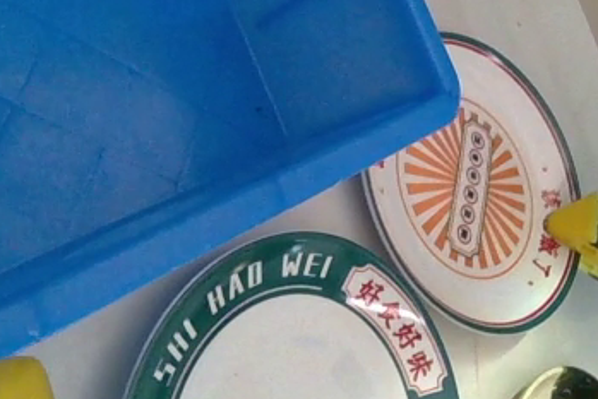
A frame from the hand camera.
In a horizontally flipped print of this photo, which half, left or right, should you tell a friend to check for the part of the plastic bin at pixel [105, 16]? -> right
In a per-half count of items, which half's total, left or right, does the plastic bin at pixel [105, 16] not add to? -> right
